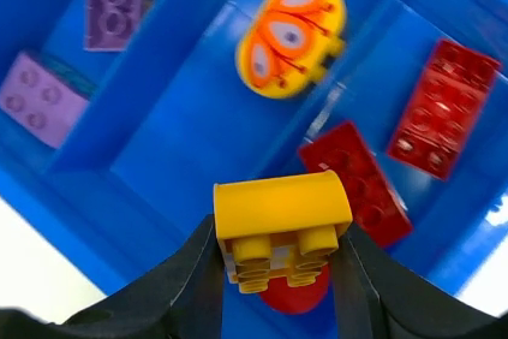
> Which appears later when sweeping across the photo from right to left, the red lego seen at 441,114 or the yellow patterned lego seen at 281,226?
The yellow patterned lego.
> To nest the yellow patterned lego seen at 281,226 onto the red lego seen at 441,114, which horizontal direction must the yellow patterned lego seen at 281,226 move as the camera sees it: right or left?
Right.
